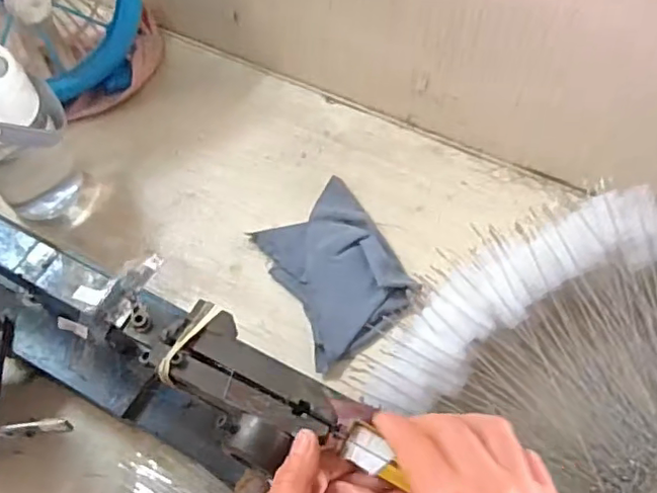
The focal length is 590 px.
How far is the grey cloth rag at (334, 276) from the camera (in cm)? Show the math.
Edges: (257, 231), (348, 360)
Actual size ≈ 14.7 cm
Size in the image = √((348 - 257)² + (360 - 231)²) = 158 px
Depth = focal length × actual size / size in the image = 590 × 14.7 / 158 = 54.9 cm
